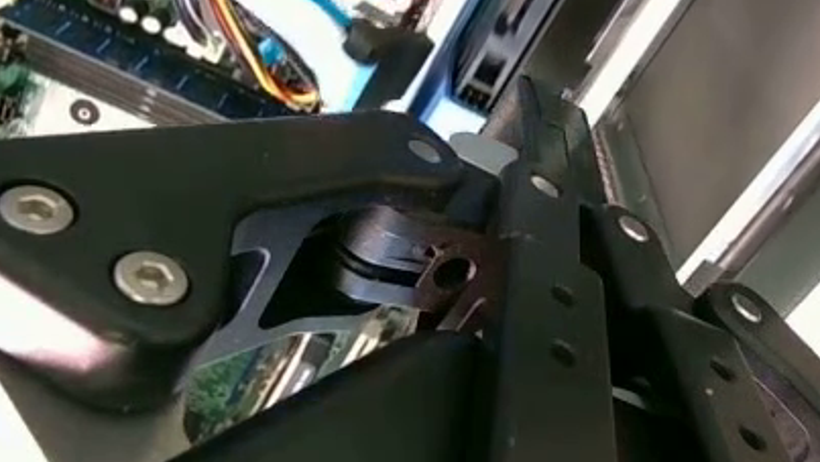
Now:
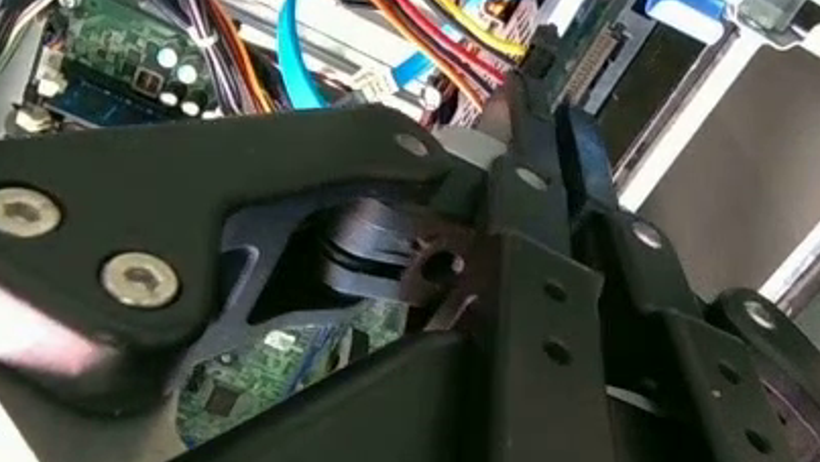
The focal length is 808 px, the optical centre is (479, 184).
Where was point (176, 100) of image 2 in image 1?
[136, 17]
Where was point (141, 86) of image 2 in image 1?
[99, 1]
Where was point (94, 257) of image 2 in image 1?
on the gripper
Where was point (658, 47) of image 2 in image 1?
out of view
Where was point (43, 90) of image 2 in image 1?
out of view
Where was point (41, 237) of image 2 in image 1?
on the gripper
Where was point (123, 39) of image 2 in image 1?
out of view
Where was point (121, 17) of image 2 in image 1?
out of view
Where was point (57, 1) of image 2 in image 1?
out of view
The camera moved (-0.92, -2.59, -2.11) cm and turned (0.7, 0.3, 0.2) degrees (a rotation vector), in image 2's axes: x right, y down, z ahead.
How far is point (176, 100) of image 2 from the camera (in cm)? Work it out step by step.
In image 1: (136, 17)
Lens distortion: small
Without the rotation = (136, 17) rotated by (-0.7, -0.3, -0.2) degrees = (131, 28)
Disparity in y = 28 − 100 = -72 px
Pixels from centre = 28 − 184 = -156 px
Depth = (focal length × move down − pixels from centre × move ahead) ÷ disparity = (808 × (-2.59) − (-156) × (-2.11)) ÷ (-72) = (-2092.72 − 329.16) ÷ (-72) = -2421.88 ÷ (-72) = 33.6 cm
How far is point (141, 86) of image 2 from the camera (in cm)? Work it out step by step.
In image 1: (99, 1)
Lens distortion: small
Without the rotation = (99, 1) rotated by (-0.7, -0.3, -0.2) degrees = (94, 12)
Disparity in y = 12 − 86 = -74 px
Pixels from centre = 12 − 184 = -172 px
Depth = (focal length × move down − pixels from centre × move ahead) ÷ disparity = (808 × (-2.59) − (-172) × (-2.11)) ÷ (-74) = (-2092.72 − 362.92) ÷ (-74) = -2455.64 ÷ (-74) = 33.2 cm
